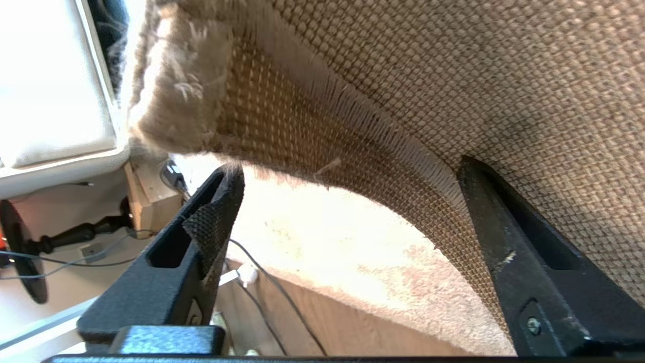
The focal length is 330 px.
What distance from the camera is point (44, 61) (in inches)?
35.14

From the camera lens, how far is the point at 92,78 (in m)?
0.975

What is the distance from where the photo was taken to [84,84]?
3.173 ft

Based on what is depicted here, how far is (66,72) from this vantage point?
930 millimetres

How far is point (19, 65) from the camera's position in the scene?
34.36 inches

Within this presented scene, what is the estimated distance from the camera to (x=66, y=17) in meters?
0.933
